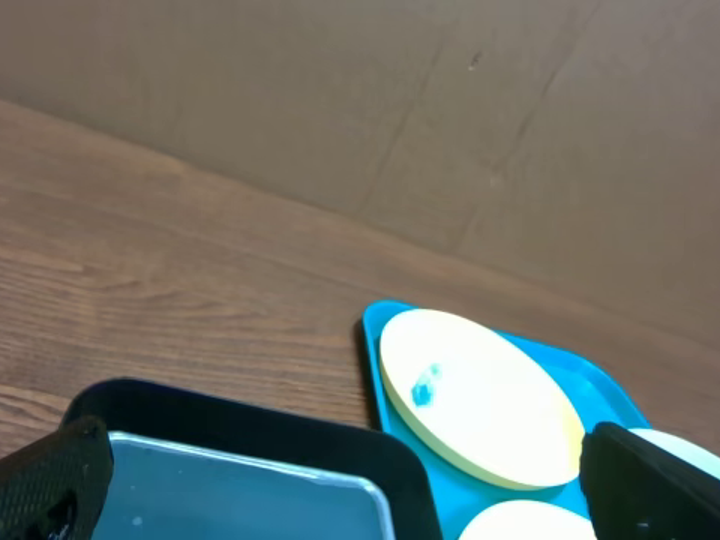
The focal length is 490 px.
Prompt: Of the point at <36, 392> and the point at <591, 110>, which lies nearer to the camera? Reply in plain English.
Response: Between the point at <36, 392> and the point at <591, 110>, the one that comes first in depth is the point at <36, 392>.

